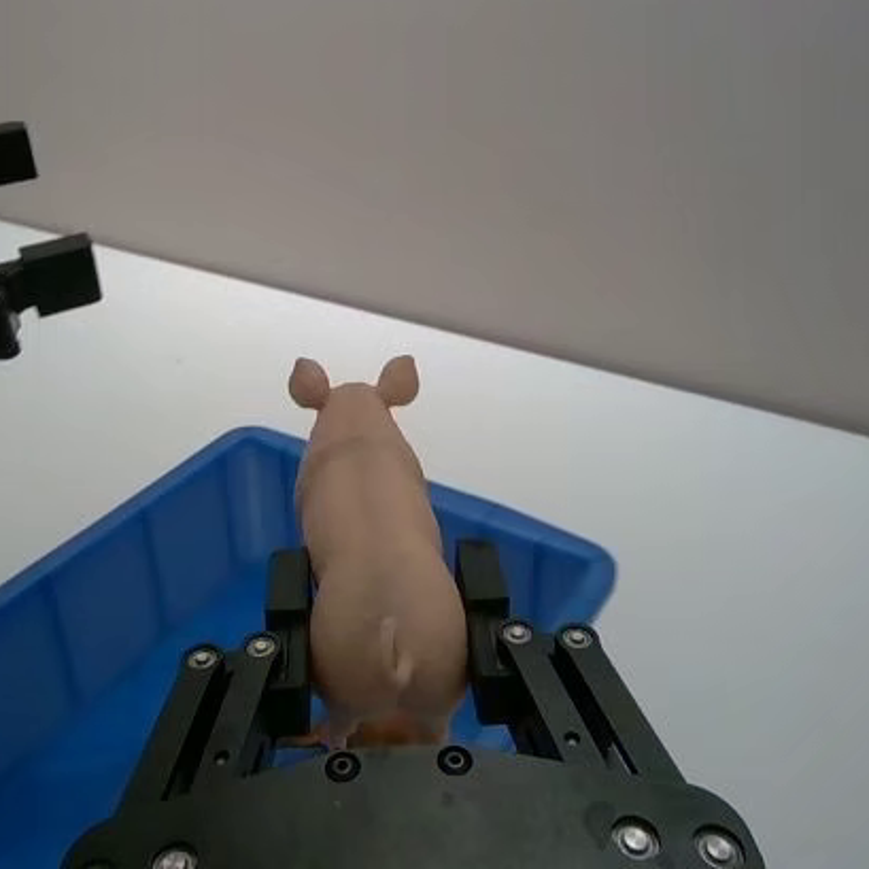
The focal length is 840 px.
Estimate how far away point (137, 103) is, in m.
0.72
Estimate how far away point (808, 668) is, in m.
0.34
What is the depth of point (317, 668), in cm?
14.3
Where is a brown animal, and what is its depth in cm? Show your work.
Position in the image: (389, 625)
Endpoints: (310, 555), (440, 546)
Apparent size = sqrt((440 - 310)^2 + (555 - 546)^2) = 130 px
Actual size ≈ 2.4 cm
Distance from the camera = focal length * actual size / apparent size = 840 * 2.4 / 130 = 15.5 cm
